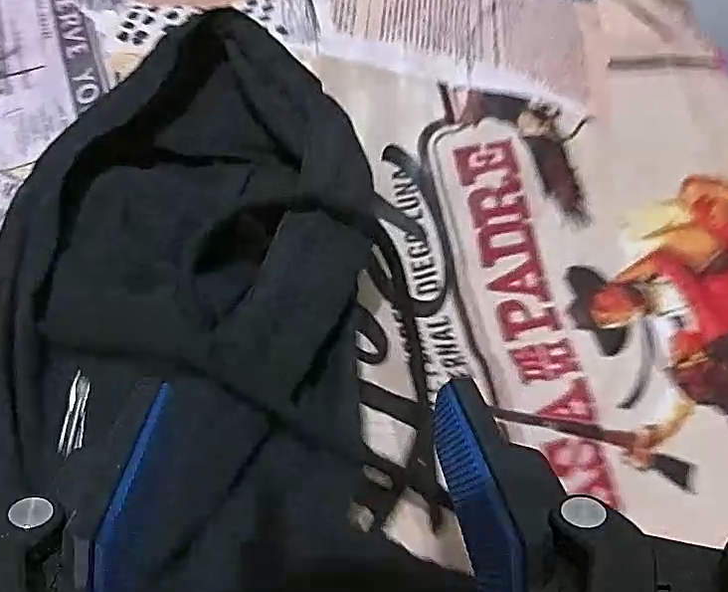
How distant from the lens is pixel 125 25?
38.1 cm

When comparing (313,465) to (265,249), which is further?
(265,249)

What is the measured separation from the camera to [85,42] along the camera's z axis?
375mm

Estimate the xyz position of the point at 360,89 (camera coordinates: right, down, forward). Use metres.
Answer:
(-0.001, -0.125, 0.359)

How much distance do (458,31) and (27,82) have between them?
0.295m

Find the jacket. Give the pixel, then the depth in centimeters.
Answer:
(180,222), 27.2 centimeters

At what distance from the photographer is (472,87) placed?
1.210ft

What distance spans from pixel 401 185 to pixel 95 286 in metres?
0.183

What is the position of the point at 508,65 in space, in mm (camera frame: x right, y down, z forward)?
(98, -149, 375)

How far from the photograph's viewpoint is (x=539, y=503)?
8.3 cm

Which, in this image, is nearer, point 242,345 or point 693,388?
point 242,345

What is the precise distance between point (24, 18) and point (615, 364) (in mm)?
446

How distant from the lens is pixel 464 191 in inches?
13.82

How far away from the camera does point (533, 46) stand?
38.3cm

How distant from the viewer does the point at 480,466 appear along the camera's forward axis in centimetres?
9.3

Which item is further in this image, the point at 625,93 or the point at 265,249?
the point at 625,93

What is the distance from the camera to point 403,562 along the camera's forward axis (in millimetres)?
206

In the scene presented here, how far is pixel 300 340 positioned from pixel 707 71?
399 millimetres
